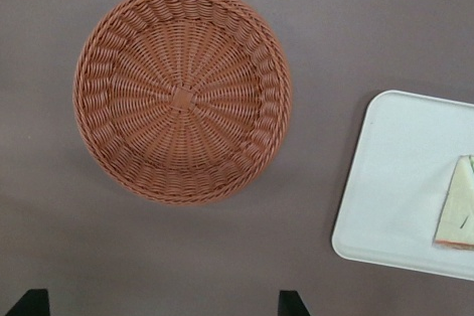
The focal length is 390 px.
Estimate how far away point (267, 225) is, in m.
0.617
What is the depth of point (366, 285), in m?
0.633
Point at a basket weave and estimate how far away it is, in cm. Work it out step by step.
Location: (183, 91)
Edge pixels: (73, 93), (290, 93)
Size in the image = 290 − 73 = 217 px
True size ≈ 28.9 cm
Depth = focal length × true size / size in the image = 390 × 28.9 / 217 = 51.9 cm
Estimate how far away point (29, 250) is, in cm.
64.5
